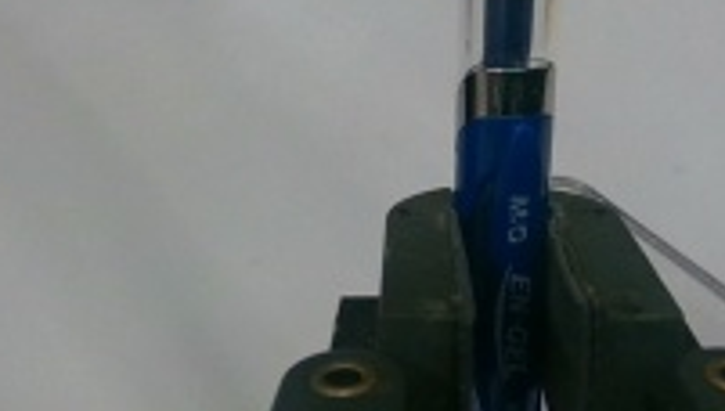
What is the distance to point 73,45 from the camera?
1.059ft

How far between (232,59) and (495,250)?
225mm

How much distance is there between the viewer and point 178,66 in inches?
12.00

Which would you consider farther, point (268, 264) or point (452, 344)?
point (268, 264)

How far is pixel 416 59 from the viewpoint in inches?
11.20

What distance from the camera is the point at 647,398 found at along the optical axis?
0.076 meters

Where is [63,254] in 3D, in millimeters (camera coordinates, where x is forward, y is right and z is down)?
(267, -98, 16)

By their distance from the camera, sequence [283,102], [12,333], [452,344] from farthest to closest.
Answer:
[283,102]
[12,333]
[452,344]

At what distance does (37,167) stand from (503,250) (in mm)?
236

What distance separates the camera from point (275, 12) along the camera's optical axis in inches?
12.28

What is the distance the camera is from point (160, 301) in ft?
0.817

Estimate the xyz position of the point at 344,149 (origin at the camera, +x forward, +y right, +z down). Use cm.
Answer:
(26.8, -0.6, -1.9)

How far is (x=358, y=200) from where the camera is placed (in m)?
0.255

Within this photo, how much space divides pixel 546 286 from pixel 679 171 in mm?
161

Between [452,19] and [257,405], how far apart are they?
0.157 m

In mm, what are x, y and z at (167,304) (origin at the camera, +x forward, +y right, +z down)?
(247, -60, 31)

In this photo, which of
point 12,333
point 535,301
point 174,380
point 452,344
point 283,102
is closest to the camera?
point 452,344

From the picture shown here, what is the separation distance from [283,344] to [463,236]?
0.475 feet

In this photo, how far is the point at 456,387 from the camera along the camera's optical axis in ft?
0.254

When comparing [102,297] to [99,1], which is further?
[99,1]

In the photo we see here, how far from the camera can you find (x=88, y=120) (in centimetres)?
29.8

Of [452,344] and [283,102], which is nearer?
[452,344]
